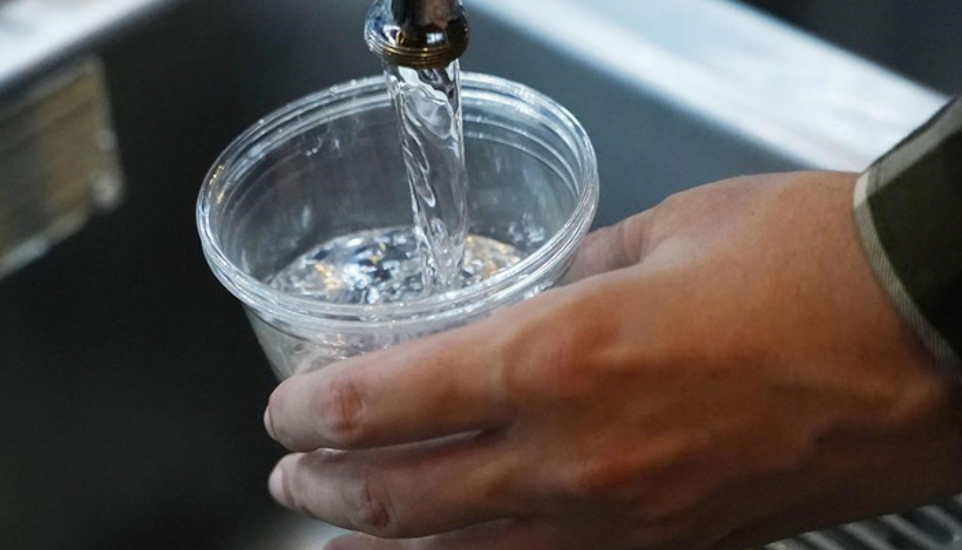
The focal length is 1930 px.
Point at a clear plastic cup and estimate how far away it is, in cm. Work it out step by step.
Position in the image: (370, 191)
Opposite edges: (205, 249), (595, 167)
Size in the image = √((595 − 205)² + (249 − 167)²) = 399 px
Physical size ≈ 10.1 cm
Depth = focal length × physical size ÷ size in the image = 1930 × 10.1 ÷ 399 = 48.9 cm
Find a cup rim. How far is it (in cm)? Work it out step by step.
Position in the image: (400, 308)
Opposite edges: (202, 242), (598, 195)
Size in the image = √((598 − 202)² + (242 − 195)²) = 399 px
Physical size ≈ 8.9 cm
Depth = focal length × physical size ÷ size in the image = 1930 × 8.9 ÷ 399 = 43.1 cm
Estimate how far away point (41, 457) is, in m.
0.601
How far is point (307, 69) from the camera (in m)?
0.641
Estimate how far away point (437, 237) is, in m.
0.469
